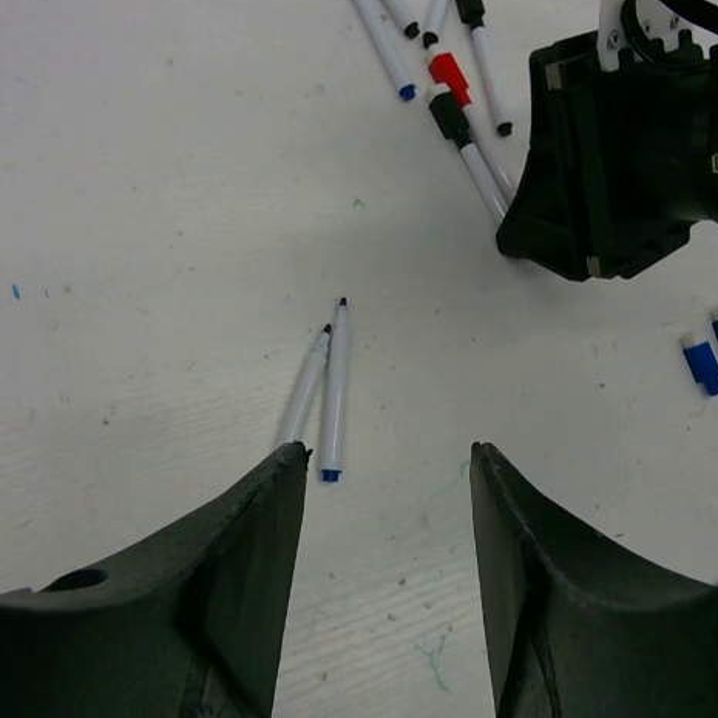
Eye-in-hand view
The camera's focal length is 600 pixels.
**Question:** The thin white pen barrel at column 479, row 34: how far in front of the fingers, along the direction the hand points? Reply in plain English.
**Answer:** The axial distance from the jaws to the thin white pen barrel at column 479, row 34 is 31.1 cm.

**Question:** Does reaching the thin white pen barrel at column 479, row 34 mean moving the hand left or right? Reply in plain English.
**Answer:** Compared with the jaws, the thin white pen barrel at column 479, row 34 is off to the right.

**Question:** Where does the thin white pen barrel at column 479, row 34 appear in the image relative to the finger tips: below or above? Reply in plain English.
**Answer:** The thin white pen barrel at column 479, row 34 appears above the finger tips in the image.

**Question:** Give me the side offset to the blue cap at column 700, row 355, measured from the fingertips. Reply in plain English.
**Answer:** To line the gripper up with the blue cap at column 700, row 355, it needs to move 17.7 cm right.

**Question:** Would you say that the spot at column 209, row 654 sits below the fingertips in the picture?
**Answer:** Yes.

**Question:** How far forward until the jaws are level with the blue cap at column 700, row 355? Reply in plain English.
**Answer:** Moving straight along its axis, the tool tip reaches the level of the blue cap at column 700, row 355 after 16.3 cm.

